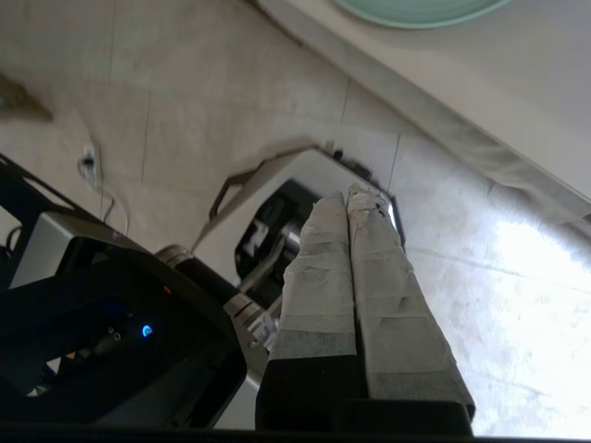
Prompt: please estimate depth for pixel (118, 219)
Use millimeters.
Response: Somewhere near 1650 mm.

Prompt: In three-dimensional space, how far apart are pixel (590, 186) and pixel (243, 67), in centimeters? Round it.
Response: 120 cm

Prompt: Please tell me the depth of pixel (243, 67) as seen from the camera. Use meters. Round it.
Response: Roughly 1.29 m.

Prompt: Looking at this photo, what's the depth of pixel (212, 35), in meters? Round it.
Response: About 1.30 m.

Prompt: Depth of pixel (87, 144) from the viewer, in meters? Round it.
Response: Estimated at 1.63 m.

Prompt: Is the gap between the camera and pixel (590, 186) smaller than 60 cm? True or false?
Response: true

